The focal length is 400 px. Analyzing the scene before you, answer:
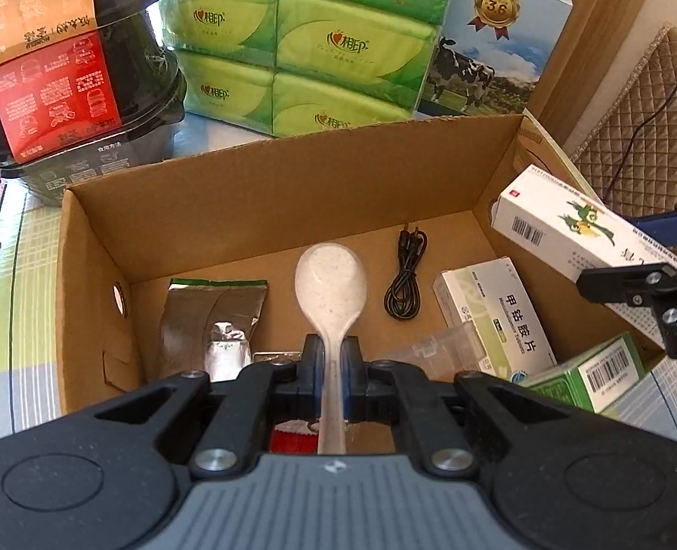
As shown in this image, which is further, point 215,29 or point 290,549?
point 215,29

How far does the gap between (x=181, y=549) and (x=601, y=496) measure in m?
0.061

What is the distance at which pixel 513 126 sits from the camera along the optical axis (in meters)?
0.281

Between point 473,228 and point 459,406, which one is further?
point 473,228

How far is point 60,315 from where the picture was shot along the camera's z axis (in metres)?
0.163

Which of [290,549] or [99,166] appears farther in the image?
[99,166]

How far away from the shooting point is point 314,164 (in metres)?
0.256

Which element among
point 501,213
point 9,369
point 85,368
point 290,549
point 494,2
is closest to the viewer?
point 290,549

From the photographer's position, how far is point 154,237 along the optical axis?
0.263 metres

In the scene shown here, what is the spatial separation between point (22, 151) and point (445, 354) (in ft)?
1.170

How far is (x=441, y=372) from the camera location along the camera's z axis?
0.247 metres

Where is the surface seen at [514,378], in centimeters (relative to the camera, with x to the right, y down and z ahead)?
(13.5, 8.1, 28.4)

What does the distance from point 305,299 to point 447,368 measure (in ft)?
0.410

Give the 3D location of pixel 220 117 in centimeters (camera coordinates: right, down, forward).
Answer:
(-12.8, -16.9, 39.9)

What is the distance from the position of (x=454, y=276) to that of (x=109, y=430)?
294 millimetres

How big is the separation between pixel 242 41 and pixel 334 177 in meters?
0.166

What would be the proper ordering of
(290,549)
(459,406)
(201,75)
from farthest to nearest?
1. (201,75)
2. (459,406)
3. (290,549)

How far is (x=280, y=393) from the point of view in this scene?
0.321 ft

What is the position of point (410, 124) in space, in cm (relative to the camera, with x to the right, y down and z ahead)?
(4.8, -9.9, 25.0)

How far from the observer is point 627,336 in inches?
7.00

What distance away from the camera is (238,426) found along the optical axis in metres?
0.071

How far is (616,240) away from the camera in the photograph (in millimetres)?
168

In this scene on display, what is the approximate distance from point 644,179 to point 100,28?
0.941 meters
